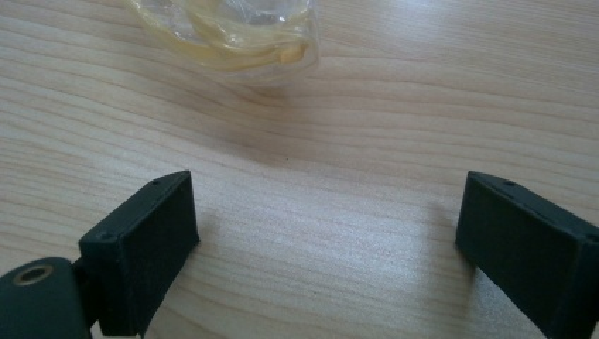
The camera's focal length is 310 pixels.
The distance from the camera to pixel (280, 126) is 0.121 m.
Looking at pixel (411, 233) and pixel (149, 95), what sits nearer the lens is pixel (411, 233).
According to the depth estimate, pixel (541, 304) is 0.063 m from the camera.
